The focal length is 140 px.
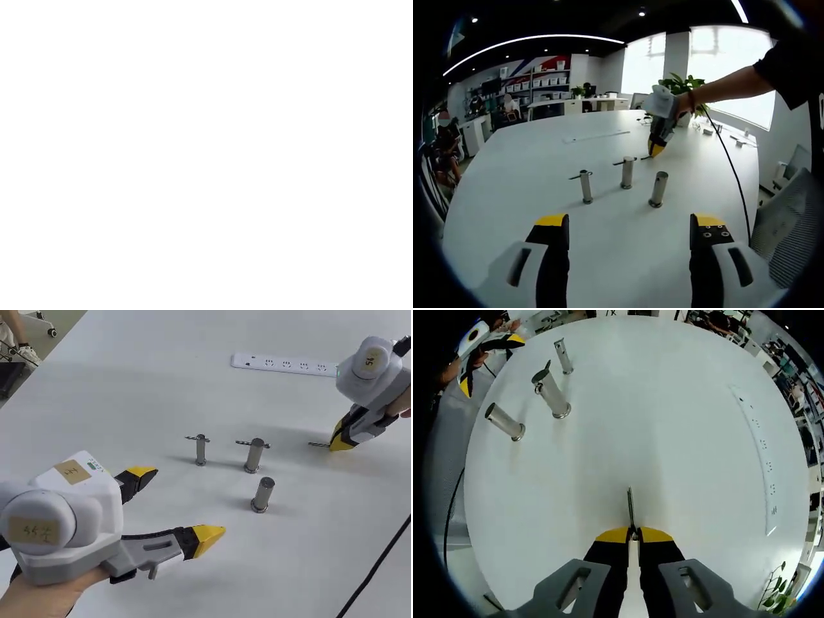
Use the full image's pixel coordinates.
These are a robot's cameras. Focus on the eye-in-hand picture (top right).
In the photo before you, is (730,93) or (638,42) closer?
(730,93)

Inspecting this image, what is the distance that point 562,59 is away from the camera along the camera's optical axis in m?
3.94

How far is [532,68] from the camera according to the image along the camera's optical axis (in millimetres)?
3279

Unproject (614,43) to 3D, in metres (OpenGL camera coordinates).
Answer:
(-0.415, 4.125, -3.697)

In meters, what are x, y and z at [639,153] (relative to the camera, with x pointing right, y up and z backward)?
(0.041, 0.007, -0.423)

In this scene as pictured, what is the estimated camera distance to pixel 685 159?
0.41m

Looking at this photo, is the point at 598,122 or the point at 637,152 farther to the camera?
the point at 598,122

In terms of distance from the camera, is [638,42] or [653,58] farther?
[638,42]

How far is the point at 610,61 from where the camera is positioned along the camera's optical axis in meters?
4.43

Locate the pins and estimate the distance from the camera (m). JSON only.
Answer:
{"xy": [628, 172], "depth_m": 0.254}

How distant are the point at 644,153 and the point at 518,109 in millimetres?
4513

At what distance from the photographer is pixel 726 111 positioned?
176.1 cm

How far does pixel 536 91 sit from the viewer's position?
378.7cm

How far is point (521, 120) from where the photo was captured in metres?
3.05

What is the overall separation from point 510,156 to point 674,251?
1.697 feet

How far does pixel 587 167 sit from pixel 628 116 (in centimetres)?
77.0

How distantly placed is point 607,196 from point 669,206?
11.8cm

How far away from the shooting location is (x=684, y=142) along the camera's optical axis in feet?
1.83
